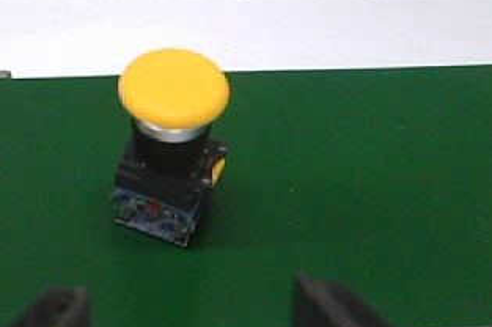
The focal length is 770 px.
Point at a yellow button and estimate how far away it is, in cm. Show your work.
Position in the image: (172, 88)
Edge pixels: (118, 89), (228, 89)
Size in pixels = 228 − 118 = 110 px
Real size ≈ 3.7 cm
Distance from the camera = focal length × real size ÷ size in pixels = 770 × 3.7 ÷ 110 = 25.9 cm
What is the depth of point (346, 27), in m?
0.525
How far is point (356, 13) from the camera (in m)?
0.537
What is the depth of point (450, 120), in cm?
37.1
